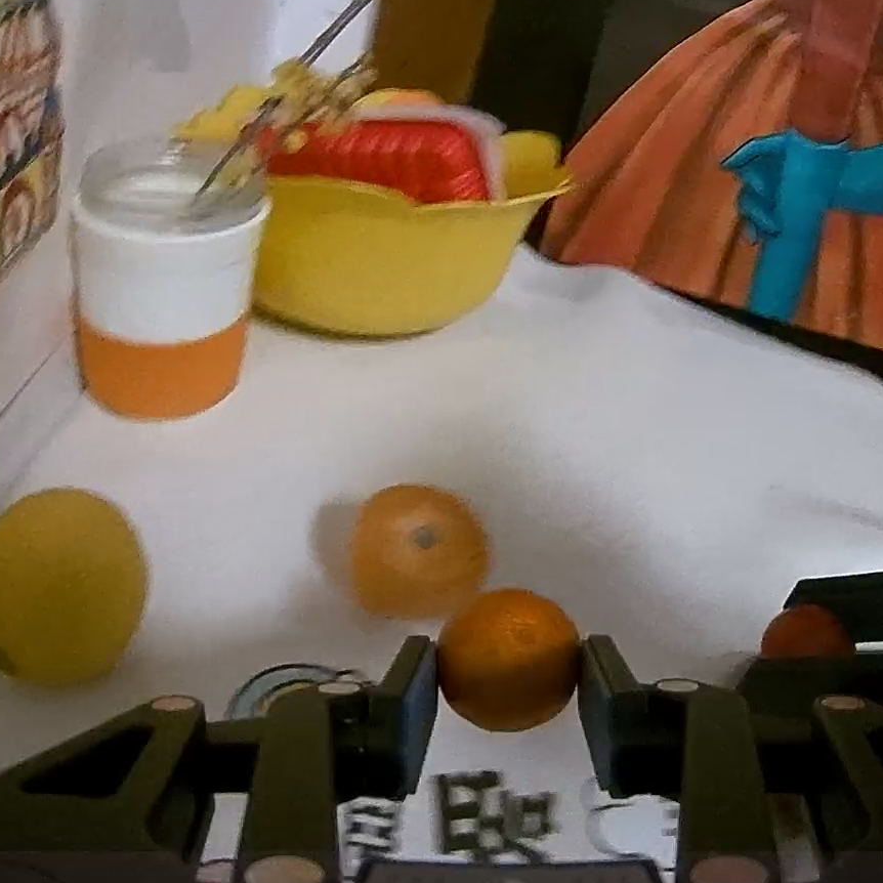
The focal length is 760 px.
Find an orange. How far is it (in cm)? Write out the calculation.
Location: (508, 660)
Endpoints: (508, 589), (508, 730)
Size in pixels = 730 - 589 = 141 px
Physical size ≈ 3.0 cm
Depth = focal length · physical size / size in pixels = 760 · 3.0 / 141 = 16.2 cm
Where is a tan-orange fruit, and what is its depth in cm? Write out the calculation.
Location: (417, 540)
Endpoints: (351, 551), (487, 551)
Size in pixels = 487 - 351 = 136 px
Physical size ≈ 4.5 cm
Depth = focal length · physical size / size in pixels = 760 · 4.5 / 136 = 25.1 cm
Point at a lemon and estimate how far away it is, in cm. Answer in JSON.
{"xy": [58, 573], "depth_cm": 18.2}
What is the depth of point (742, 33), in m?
0.633
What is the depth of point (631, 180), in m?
0.736
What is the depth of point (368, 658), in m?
0.246
